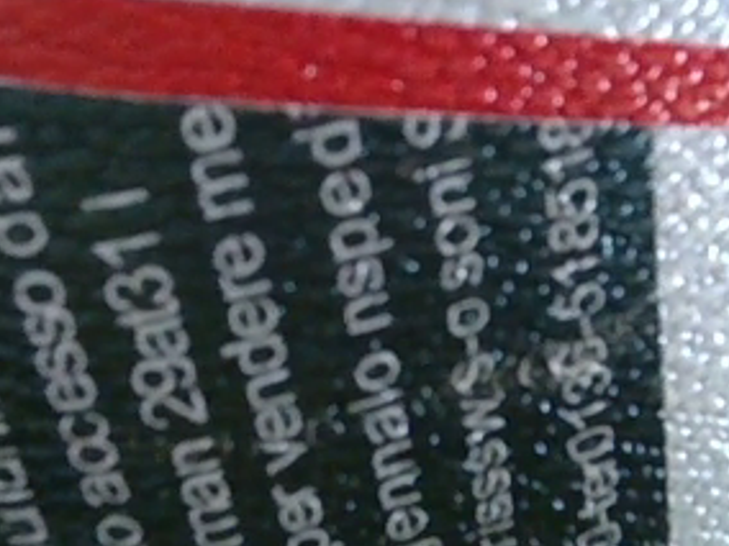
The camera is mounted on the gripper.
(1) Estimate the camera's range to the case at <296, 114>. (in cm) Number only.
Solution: 5.4
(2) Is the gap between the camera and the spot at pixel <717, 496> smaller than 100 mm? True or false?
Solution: true
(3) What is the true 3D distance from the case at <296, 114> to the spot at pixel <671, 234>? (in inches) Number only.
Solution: 0.9
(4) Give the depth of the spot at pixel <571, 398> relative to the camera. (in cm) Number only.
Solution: 6.2
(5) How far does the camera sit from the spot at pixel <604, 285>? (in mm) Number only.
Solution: 60
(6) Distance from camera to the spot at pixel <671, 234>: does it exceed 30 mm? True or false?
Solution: true
